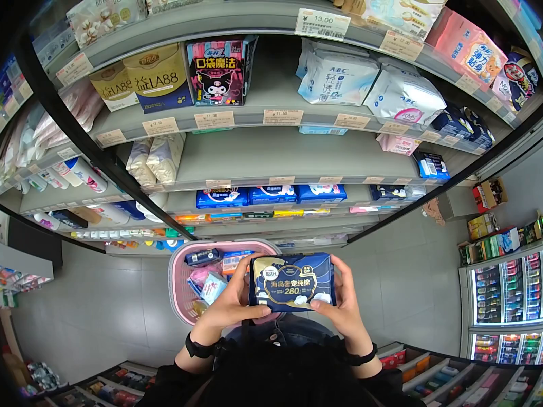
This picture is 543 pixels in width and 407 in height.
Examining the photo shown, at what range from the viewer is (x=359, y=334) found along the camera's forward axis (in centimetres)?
28.0

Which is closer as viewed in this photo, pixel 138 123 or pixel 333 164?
pixel 138 123

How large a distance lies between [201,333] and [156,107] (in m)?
0.377

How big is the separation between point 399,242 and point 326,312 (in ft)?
4.887

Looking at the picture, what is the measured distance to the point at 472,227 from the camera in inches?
60.03

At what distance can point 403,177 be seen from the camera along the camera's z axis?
487 mm

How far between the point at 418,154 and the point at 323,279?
50.1 centimetres

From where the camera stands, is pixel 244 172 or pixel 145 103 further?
pixel 244 172

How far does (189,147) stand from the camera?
0.482 metres

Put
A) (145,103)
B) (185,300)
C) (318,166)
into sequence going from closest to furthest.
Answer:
(145,103) → (318,166) → (185,300)

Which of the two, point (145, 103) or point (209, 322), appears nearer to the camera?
point (145, 103)

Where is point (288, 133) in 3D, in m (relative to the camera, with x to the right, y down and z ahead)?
(0.043, -0.184, 0.522)

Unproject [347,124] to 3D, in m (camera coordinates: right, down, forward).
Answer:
(0.118, -0.126, 0.297)

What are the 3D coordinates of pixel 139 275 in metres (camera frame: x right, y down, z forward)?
(-0.990, 0.512, 1.251)

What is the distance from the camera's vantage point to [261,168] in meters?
0.465

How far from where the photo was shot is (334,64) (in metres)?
0.220

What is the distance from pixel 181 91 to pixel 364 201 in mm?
615

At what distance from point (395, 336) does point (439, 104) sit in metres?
1.753

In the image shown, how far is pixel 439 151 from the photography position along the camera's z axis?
1.733ft

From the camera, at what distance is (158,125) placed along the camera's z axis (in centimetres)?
26.3

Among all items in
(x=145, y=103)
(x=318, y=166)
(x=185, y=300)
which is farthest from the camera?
(x=185, y=300)

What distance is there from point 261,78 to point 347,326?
0.439 metres

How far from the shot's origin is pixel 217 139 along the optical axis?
0.497 metres
